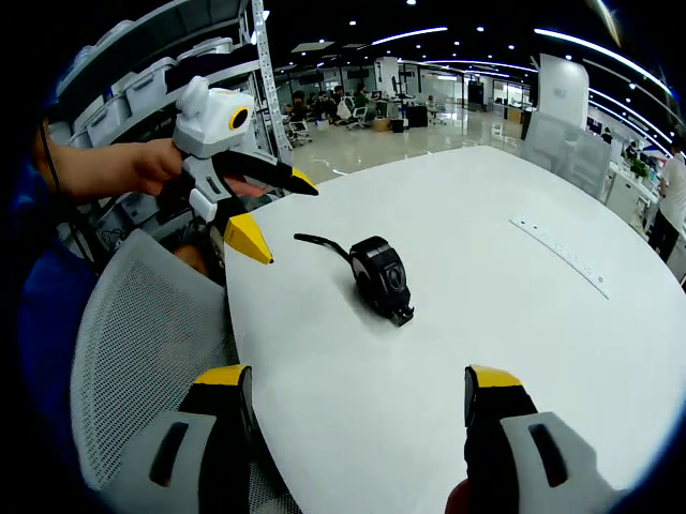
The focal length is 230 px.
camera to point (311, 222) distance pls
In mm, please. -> 487 millimetres.
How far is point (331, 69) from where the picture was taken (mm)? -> 4607 millimetres.
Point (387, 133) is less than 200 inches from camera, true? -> Yes.
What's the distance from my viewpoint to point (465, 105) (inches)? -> 180.1 inches.
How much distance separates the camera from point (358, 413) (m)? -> 0.205 metres.
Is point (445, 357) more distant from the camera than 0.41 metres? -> No.
